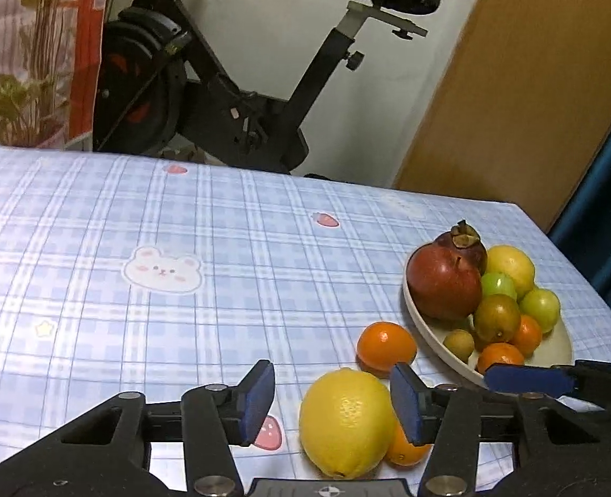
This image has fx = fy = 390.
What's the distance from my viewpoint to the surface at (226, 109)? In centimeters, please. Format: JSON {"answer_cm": 84.2}
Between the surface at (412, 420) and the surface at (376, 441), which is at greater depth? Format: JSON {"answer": "surface at (376, 441)"}
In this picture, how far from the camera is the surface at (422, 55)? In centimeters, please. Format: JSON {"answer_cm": 111.6}
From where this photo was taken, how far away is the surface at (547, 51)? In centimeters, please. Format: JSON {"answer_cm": 49.2}
